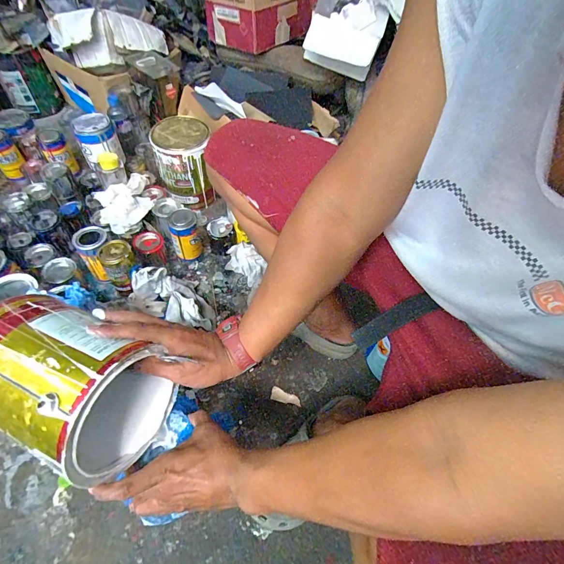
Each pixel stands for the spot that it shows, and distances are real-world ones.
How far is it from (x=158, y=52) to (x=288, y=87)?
43.6 centimetres

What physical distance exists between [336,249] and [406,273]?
0.304ft

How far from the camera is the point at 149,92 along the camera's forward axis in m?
1.014

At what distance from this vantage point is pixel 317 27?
3.368ft

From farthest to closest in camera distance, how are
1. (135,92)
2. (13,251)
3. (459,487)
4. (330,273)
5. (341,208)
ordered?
(135,92) → (13,251) → (330,273) → (341,208) → (459,487)

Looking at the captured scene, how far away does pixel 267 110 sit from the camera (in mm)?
1149

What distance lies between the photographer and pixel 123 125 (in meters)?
1.021

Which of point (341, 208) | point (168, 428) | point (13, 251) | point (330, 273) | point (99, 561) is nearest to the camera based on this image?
point (341, 208)

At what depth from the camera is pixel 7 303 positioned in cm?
41.1

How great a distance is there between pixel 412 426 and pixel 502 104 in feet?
0.772

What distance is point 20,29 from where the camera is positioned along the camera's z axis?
3.769 feet

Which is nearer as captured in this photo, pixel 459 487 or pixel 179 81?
pixel 459 487

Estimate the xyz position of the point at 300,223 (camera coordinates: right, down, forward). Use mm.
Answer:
(20, -63, 357)

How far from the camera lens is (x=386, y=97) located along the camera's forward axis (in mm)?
267

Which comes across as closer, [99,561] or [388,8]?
[99,561]

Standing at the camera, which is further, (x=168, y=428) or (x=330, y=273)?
(x=168, y=428)

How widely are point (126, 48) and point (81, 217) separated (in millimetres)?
569

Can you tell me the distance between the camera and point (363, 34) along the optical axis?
109.0cm

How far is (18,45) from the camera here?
1.097 metres

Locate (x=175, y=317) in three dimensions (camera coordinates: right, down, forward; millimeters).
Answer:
(-249, 83, 779)

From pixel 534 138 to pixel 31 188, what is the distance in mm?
1108

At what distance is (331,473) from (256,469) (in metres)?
0.100

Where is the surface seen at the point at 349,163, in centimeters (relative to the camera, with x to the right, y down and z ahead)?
(6.3, -11.0, 31.0)
